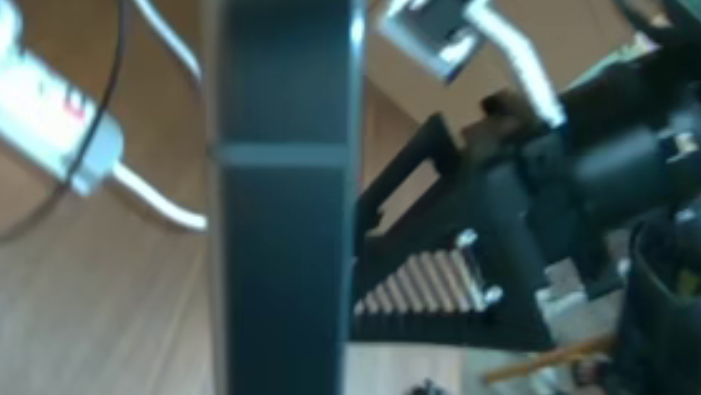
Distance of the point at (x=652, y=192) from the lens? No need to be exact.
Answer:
293 millimeters
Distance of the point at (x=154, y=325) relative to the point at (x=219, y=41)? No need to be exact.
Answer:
513 millimeters
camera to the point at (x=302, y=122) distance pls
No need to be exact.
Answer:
49 millimeters
